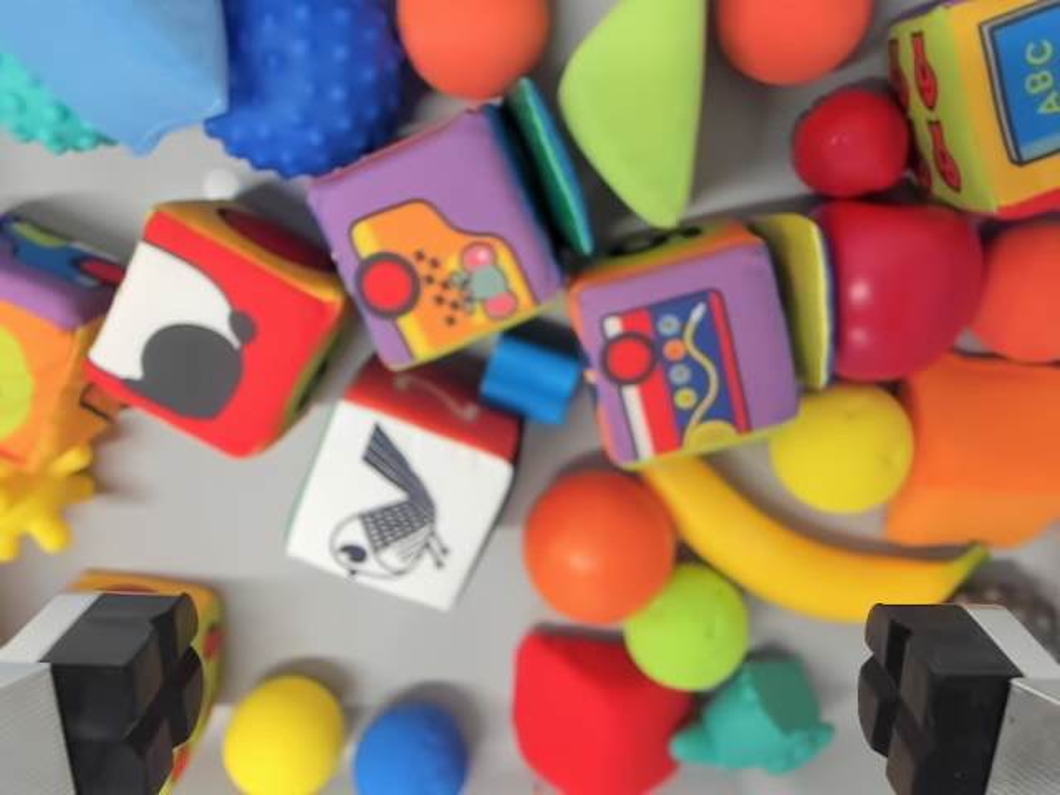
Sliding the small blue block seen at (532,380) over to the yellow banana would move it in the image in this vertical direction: down.
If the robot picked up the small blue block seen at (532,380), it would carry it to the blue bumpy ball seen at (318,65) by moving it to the left in the frame.
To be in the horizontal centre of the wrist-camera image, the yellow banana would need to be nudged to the left.
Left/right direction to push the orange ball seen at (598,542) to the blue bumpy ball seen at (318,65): left.
